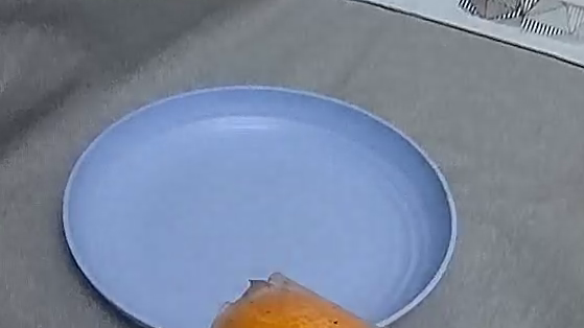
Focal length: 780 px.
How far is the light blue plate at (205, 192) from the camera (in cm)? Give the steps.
Actual span: about 20.1 cm
Edge pixels: (64, 227), (450, 193)
Apparent span = sqrt((450 - 64)^2 + (227 - 193)^2) = 387 px
Distance = focal length * actual span / apparent span = 780 * 20.1 / 387 = 40.5 cm
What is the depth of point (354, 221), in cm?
41.7
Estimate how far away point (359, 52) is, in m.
0.56
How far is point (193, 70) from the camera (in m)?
0.52
